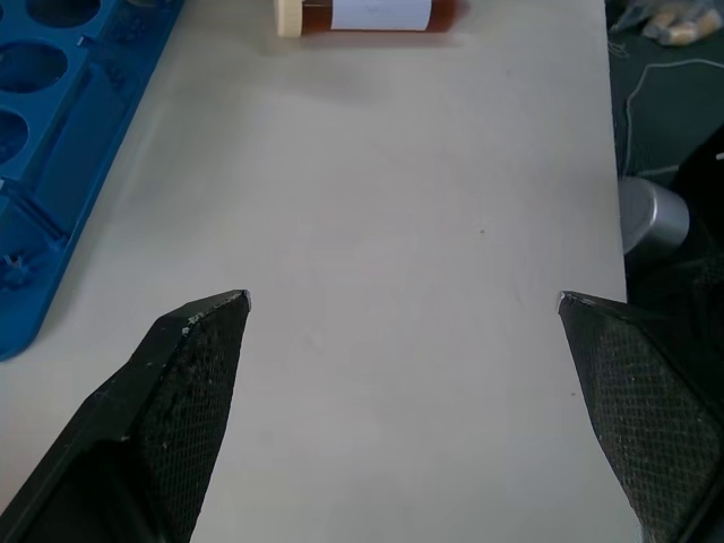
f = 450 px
Question: If I'm looking through this camera, how far away is the spot at pixel <70, 302> (cm)? Leave out the unit.
Answer: 17.8

Question: Out of the spot at pixel <507, 62> and the spot at pixel <506, 199>, which is closer in?
Answer: spot at pixel <506, 199>

Question: Need to know the nearer one: the spot at pixel <652, 232> or the spot at pixel <48, 364>.
Answer: spot at pixel <48, 364>

Question: Compute the norm of the vector from the spot at pixel <507, 62> to the spot at pixel <506, 199>. Answer in cm. Leave out the unit.
Answer: 9.9

Question: The spot at pixel <413, 164> — depth (cm)? Leave out the unit.
Answer: 22.5

Question: Roughly how far is the spot at pixel <70, 302> from the spot at pixel <428, 131> in the actual scene (cm)? Leave out the unit.
Answer: 18.4

Question: What's the camera's distance to the spot at pixel <428, 131> (cm)? Leave out the unit.
Answer: 23.4

Question: What is the Euclidean distance between the spot at pixel <413, 164> and the spot at pixel <652, 232> (cm)? Leave out the unit.
Answer: 24.8

